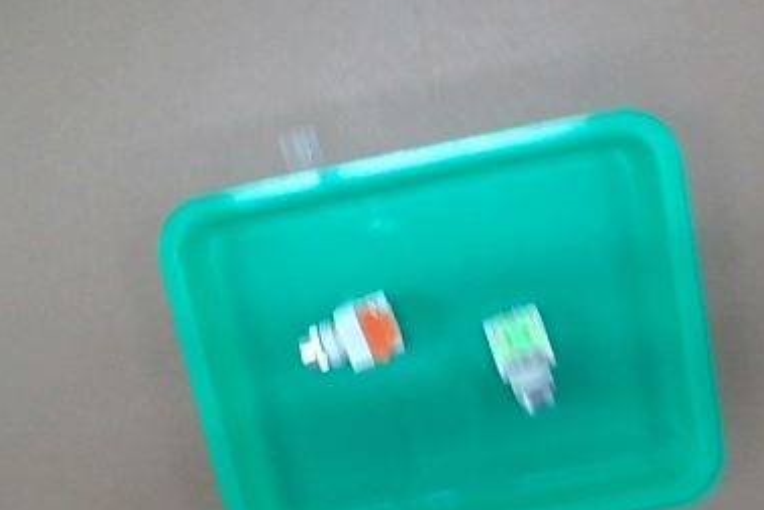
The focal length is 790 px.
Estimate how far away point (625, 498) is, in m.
0.531
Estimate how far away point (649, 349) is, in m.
0.529
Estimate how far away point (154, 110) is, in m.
0.502
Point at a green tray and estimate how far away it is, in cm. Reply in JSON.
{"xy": [619, 211], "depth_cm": 51.1}
